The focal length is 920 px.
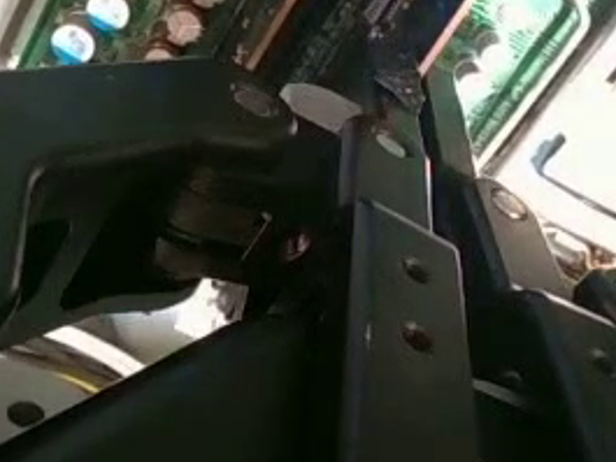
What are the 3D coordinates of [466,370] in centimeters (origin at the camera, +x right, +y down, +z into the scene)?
(1.4, 1.3, 8.4)

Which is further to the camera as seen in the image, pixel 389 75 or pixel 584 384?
pixel 389 75

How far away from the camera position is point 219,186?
4.22 inches

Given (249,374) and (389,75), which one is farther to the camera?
(389,75)

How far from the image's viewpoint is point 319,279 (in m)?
0.098

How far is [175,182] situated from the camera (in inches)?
4.11

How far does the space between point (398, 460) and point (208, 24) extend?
0.114 meters

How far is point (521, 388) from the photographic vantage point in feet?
0.311

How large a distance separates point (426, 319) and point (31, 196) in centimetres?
3.9

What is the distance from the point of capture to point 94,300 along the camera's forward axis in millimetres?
107

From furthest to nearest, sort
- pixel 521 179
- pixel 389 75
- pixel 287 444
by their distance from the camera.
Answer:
pixel 521 179 > pixel 389 75 > pixel 287 444

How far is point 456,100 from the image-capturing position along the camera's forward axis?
0.497 ft

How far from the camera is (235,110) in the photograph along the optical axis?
0.361ft

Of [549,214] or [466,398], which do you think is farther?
[549,214]

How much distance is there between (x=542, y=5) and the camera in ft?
0.573

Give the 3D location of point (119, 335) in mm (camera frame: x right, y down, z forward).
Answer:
(-45, 25, 229)

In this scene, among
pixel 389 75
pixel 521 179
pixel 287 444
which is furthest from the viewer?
pixel 521 179

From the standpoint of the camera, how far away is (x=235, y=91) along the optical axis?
0.371 feet

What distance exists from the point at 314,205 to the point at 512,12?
0.274ft

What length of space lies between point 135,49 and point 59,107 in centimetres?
8.3

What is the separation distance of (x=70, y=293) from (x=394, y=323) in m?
0.039

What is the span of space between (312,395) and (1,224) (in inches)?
1.18

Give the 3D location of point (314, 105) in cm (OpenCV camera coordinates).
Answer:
(0.1, -1.8, 12.8)
